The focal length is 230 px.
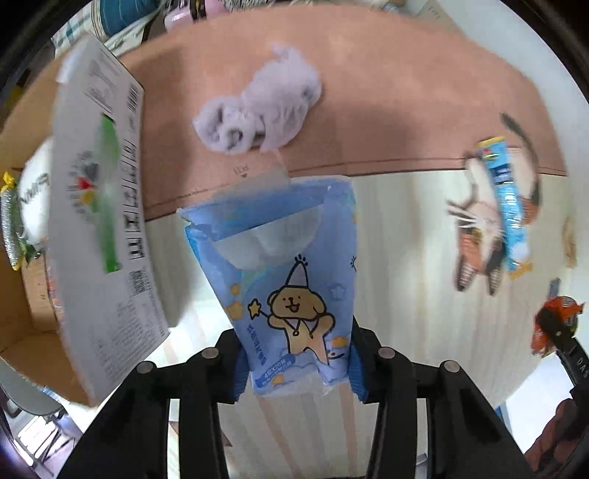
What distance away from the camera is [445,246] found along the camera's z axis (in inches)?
7.18

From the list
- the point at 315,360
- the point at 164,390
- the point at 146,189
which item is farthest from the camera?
the point at 146,189

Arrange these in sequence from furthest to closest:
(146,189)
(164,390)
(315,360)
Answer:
(146,189) → (315,360) → (164,390)

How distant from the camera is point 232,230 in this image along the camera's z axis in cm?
7.6

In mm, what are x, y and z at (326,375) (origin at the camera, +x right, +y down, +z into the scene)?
(14, 58, 93)

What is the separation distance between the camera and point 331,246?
0.079 metres

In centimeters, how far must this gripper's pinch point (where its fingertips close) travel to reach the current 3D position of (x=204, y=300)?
8.5

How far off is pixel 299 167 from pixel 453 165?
159 millimetres

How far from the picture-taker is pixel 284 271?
8.2 cm

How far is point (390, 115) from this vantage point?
0.549 ft

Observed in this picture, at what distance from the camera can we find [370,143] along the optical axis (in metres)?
0.169

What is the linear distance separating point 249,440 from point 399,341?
0.202 metres

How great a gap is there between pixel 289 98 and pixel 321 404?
0.285 m

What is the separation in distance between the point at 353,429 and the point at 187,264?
0.251 metres

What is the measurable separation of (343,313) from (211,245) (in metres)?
0.055

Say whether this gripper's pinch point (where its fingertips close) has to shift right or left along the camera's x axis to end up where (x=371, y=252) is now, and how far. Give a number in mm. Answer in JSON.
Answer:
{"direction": "right", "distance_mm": 61}

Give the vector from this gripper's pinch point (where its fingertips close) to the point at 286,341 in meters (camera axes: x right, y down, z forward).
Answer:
(-0.004, 0.004, -0.041)

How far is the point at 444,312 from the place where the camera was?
18.9cm

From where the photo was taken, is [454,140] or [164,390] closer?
[164,390]

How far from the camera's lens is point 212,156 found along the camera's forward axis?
0.161 meters

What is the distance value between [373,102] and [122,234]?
237 mm

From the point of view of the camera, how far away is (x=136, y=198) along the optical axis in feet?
0.497

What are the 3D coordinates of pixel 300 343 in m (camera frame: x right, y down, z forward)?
(0.002, 0.040, 0.090)

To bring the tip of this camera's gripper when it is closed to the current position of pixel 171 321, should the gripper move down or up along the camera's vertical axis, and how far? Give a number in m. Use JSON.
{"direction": "down", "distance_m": 0.028}

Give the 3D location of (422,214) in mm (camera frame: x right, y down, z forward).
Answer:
(113, -32, 178)

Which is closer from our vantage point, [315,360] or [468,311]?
[315,360]
